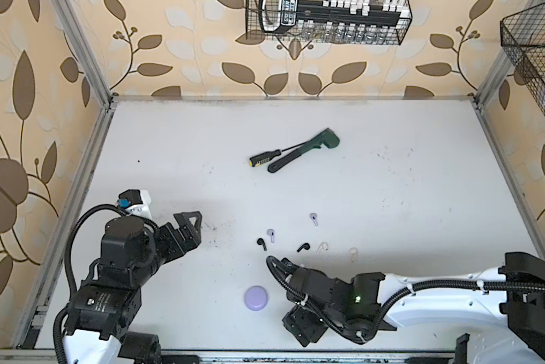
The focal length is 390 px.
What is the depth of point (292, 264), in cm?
74.2
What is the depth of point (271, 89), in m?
1.238
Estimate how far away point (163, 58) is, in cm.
113.5
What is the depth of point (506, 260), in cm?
47.6
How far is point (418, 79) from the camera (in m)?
1.201
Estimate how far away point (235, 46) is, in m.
1.106
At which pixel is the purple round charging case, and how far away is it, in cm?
(256, 297), 84.0 cm
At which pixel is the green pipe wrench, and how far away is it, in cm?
(328, 138), 110.9 cm
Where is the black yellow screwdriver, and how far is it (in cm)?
(254, 161), 105.1 cm
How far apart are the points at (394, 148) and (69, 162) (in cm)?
89.2
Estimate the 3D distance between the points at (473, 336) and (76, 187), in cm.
98.8
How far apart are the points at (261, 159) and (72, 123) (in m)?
0.523
